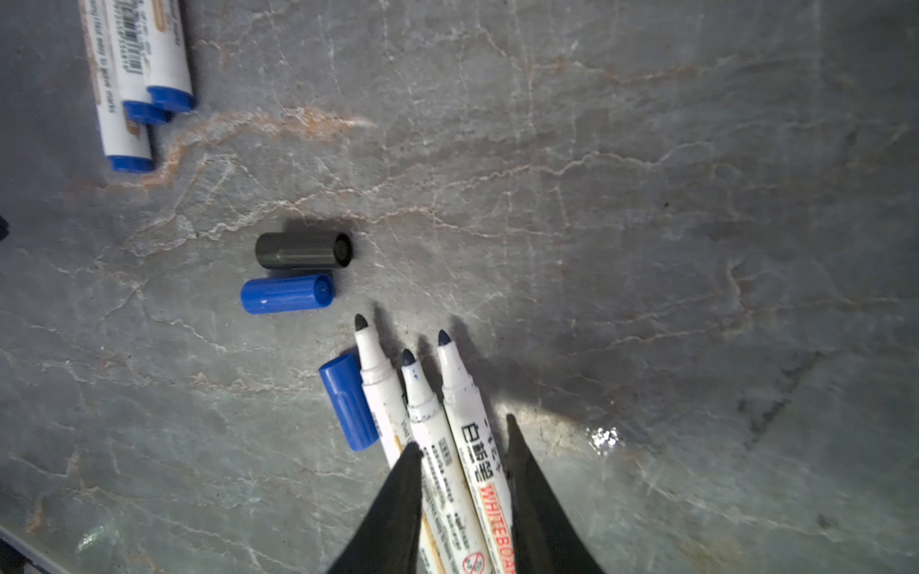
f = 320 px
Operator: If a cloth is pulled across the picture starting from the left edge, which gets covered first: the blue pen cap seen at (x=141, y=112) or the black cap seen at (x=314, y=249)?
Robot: the blue pen cap
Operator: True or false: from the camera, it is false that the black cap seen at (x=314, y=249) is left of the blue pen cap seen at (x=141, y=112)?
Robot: true
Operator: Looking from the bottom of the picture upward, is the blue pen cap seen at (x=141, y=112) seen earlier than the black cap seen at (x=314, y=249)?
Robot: no
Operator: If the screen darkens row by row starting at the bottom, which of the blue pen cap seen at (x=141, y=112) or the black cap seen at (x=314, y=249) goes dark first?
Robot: the black cap
